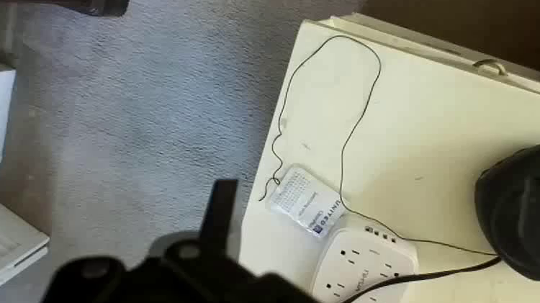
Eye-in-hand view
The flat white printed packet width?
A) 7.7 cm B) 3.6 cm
A) 7.7 cm
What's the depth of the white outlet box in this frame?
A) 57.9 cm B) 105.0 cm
A) 57.9 cm
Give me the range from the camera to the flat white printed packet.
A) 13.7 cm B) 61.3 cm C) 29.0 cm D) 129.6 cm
B) 61.3 cm
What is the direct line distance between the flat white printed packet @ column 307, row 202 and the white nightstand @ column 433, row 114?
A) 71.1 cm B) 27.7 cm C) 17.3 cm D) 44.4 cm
C) 17.3 cm
